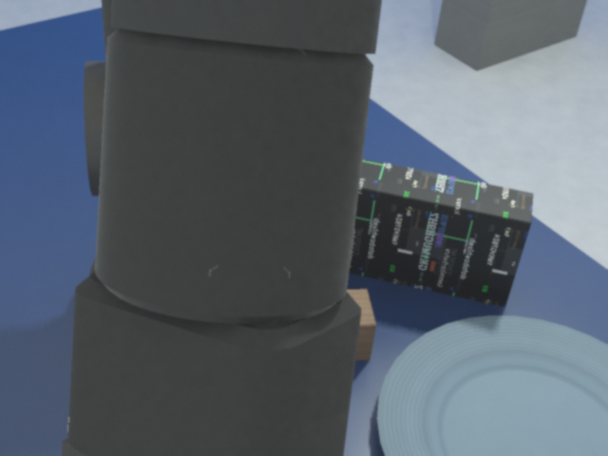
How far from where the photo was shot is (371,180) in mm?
720

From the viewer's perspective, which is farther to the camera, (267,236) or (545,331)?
(545,331)

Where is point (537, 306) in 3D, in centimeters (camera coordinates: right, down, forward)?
(19.9, 6.7, 75.6)

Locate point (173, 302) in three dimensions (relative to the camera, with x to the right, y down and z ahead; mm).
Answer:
(-32, 18, 220)

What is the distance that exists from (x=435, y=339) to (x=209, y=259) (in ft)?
1.655

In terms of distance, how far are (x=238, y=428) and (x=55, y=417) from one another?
445 millimetres

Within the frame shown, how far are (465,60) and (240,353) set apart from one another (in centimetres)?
284.5

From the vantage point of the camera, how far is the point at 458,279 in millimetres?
745

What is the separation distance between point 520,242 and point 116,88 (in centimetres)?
53.3

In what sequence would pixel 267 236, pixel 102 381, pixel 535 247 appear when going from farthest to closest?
pixel 535 247 > pixel 102 381 > pixel 267 236

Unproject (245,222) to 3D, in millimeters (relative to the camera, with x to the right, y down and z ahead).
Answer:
(-14, -1, 214)

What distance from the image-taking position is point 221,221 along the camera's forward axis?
214mm

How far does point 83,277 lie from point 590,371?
416 mm

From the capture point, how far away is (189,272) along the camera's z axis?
8.55 inches

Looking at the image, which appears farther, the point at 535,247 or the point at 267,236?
the point at 535,247

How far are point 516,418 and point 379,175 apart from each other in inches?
8.60

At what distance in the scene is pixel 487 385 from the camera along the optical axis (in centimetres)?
67.8

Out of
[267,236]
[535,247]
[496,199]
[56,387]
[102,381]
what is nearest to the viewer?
[267,236]

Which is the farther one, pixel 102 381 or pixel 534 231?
pixel 534 231

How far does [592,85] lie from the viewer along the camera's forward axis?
2.914 m

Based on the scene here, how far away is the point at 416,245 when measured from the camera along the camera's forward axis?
73.3cm

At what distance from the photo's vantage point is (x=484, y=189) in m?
0.722

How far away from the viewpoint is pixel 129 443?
242 millimetres
